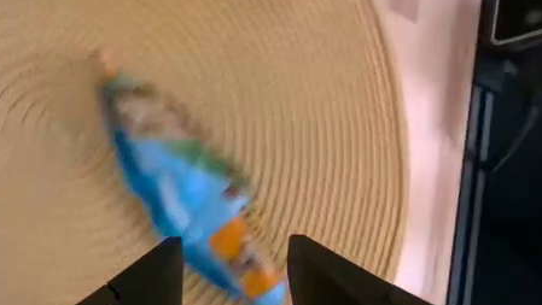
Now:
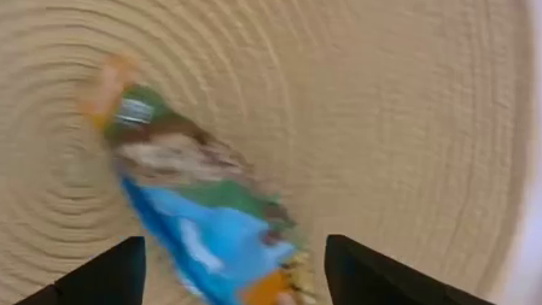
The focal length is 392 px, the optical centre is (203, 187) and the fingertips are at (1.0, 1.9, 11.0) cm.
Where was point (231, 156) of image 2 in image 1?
[194, 121]
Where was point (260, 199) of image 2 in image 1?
[221, 160]
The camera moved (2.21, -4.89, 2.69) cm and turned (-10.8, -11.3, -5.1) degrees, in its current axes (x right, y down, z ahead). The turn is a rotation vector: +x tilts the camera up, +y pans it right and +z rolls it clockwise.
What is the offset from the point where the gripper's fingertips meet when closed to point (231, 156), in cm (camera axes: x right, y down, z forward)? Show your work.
Same point in image 1: (194, 121)
Lens distortion: small
Without the rotation = (194, 121) rotated by (10.8, 11.3, 5.1) degrees = (284, 43)
Disparity in y = 43 − 156 = -113 px
Pixels from centre = 43 − 187 = -144 px
Depth = (focal length × move down − pixels from centre × move ahead) / disparity = (392 × (-4.89) − (-144) × 2.69) / (-113) = (-1916.88 − (-387.36)) / (-113) = -1529.52 / (-113) = 13.5 cm
Right of the camera = (x − centre x) × depth / focal length = (231 − 203) × 13.5 / 392 = 1.0 cm
Down from the camera = (y − centre y) × depth / focal length = (156 − 187) × 13.5 / 392 = -1.1 cm
Offset = (right, down, depth) − fingertips = (1.0, -1.1, 13.5) − (1.0, 1.9, 11.0) = (0.0, -3.0, 2.5) cm
Would the fingertips close on that exact spot? no
